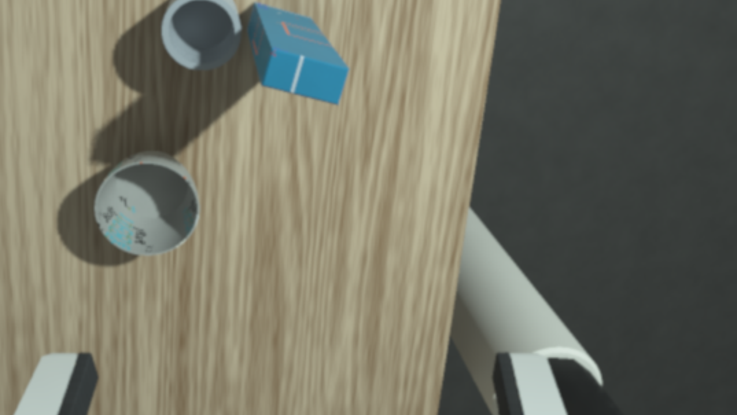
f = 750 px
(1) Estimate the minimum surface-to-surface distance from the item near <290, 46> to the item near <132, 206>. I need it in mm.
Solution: 89
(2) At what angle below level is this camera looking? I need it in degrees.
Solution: 64
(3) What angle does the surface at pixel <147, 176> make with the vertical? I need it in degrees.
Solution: 90
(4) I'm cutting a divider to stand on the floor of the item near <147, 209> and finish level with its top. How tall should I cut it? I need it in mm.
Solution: 39
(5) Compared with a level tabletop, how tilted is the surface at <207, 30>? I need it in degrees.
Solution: 0
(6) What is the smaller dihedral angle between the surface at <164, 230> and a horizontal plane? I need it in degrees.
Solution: 78
